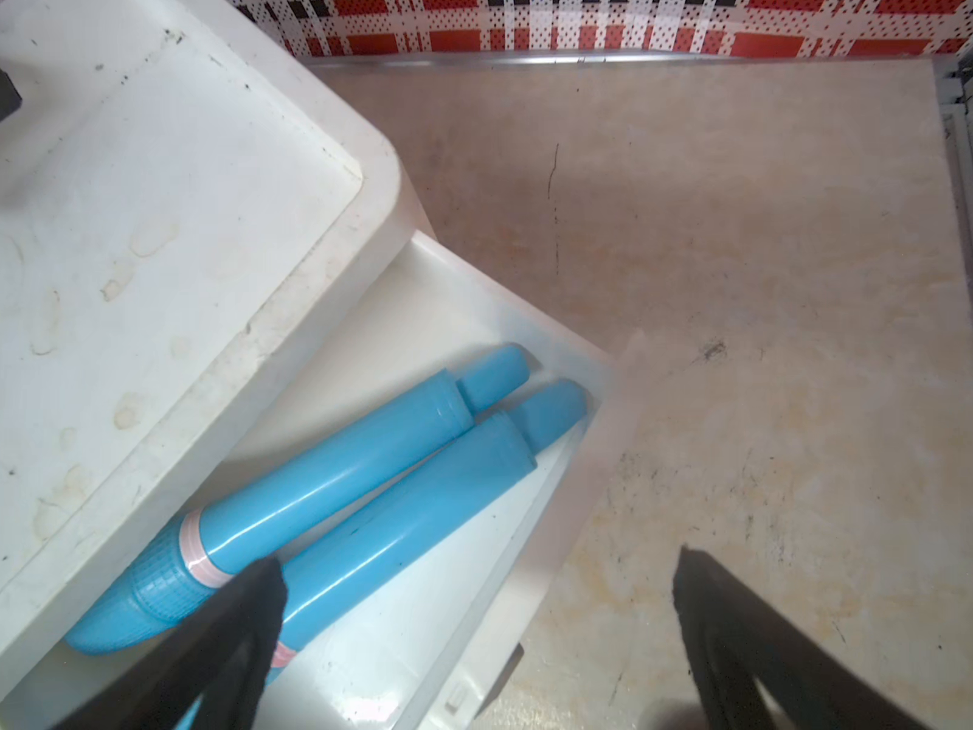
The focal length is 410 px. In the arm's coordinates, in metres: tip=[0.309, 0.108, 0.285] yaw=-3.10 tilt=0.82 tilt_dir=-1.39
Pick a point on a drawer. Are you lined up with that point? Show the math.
Drawer: pixel (551, 505)
Going straight down, the gripper lands at: (501, 565)
Error right in the picture ≈ 0.019 m
Error up in the picture ≈ 0.019 m
Picture right, in the arm's axes = (cos(yaw), sin(yaw)) = (cos(-3.10), sin(-3.10)) = (-0.999, -0.042)
Picture up, in the arm's axes = (-sin(yaw), cos(yaw)) = (0.042, -0.999)
Move = error right × picture right + error up × picture up = 0.019 × (-0.999, -0.042) + 0.019 × (0.042, -0.999) = (-0.018, -0.020) m
Target = tip + move = (0.309, 0.108) + (-0.018, -0.020) = (0.291, 0.088) m
Distance to move = √((-0.018)² + (-0.020)²) = 0.027 m
Lined up (within 0.02 m)? 0.027 ≥ 0.02, so no
